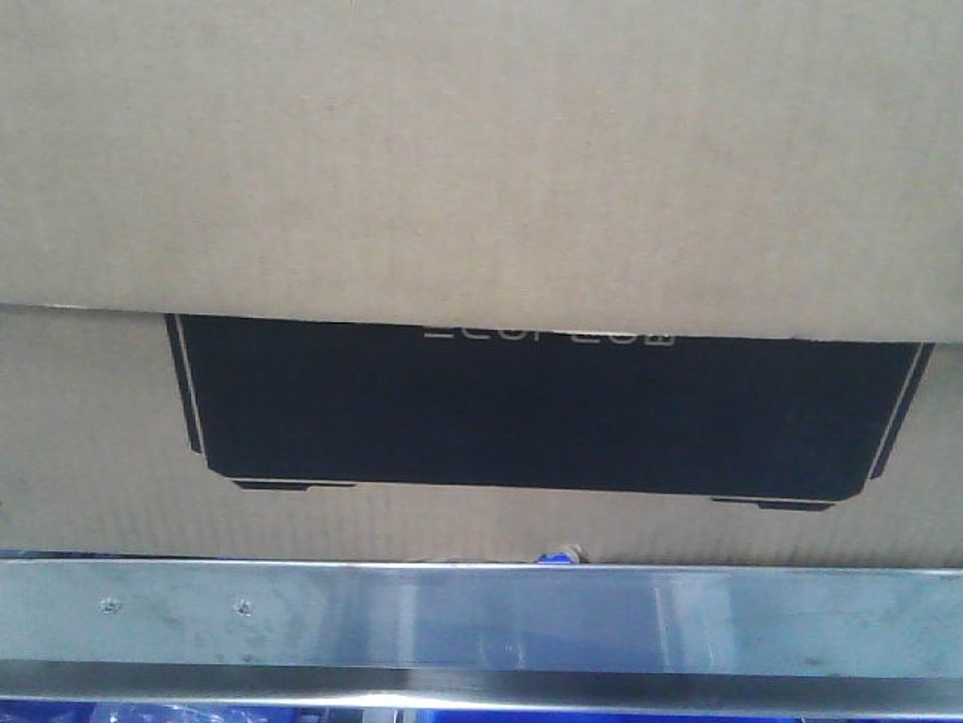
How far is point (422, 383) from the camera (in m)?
0.258
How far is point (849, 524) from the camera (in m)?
0.286
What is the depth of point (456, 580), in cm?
30.1
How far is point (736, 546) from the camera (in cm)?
29.4
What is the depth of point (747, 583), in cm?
29.6
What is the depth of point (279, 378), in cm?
25.5
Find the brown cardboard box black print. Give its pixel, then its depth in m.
(235, 323), 0.245 m
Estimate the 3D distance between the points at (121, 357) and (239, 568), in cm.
10.3
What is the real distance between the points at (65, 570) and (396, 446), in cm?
15.5
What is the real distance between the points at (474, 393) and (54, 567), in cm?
19.5
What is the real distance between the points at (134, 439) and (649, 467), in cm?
18.9
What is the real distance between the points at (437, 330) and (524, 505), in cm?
8.1
